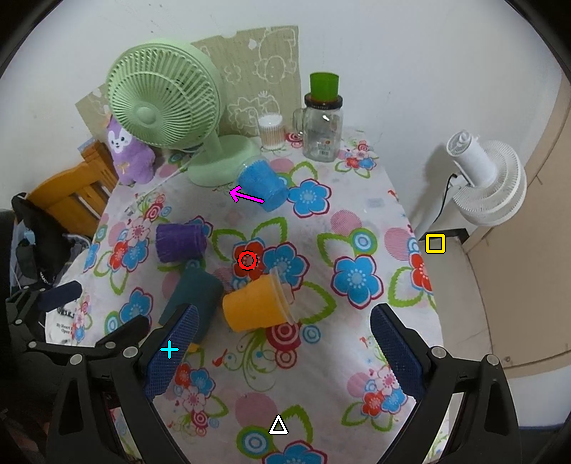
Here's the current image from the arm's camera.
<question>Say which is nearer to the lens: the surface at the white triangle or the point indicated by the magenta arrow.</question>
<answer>The surface at the white triangle.</answer>
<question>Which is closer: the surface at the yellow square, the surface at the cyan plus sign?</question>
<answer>The surface at the cyan plus sign.</answer>
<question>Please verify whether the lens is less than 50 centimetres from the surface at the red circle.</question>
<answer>Yes.</answer>
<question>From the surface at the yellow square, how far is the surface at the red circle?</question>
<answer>125.9 centimetres.</answer>
